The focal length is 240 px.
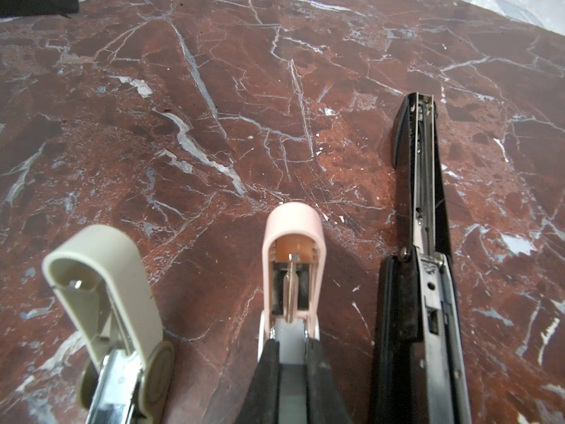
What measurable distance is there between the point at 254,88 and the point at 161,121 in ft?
0.303

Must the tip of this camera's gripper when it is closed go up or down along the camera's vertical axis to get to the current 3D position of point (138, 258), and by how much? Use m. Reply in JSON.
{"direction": "up", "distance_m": 0.035}

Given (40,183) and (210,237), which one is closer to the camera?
(210,237)

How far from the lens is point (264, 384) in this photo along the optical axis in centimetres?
6.9

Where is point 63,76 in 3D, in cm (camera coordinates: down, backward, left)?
(-12.6, -24.6, 21.8)

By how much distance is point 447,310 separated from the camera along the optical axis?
11.1 centimetres

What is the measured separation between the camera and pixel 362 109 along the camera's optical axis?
0.229 m

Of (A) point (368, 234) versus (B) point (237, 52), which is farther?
(B) point (237, 52)

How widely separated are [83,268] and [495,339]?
0.643 feet

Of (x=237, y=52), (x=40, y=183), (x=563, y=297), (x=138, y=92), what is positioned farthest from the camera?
(x=237, y=52)

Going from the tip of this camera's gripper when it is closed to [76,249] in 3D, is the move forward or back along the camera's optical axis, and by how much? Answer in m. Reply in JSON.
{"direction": "back", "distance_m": 0.018}

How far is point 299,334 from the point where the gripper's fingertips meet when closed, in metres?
0.007

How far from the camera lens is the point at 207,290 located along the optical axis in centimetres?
14.1

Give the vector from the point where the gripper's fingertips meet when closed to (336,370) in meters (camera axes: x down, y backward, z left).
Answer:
(0.025, -0.027, -0.026)

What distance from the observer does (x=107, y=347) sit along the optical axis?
0.104m

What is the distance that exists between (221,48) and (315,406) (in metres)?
0.321

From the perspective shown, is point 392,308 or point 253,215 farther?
point 253,215

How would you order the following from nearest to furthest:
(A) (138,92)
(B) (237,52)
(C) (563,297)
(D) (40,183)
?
1. (C) (563,297)
2. (D) (40,183)
3. (A) (138,92)
4. (B) (237,52)

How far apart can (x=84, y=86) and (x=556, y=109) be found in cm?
47.0

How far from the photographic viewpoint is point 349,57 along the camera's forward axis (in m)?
0.276

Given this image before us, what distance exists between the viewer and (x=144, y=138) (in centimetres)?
20.3

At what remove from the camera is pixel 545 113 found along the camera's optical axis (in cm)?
23.0

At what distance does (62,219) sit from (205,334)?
12.5cm

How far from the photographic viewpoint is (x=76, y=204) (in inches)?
6.71

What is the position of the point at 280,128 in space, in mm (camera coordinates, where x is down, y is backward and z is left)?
(-69, -213, 2)

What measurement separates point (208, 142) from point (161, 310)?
12.6 centimetres

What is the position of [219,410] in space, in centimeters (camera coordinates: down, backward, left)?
(8.8, -11.3, 2.9)
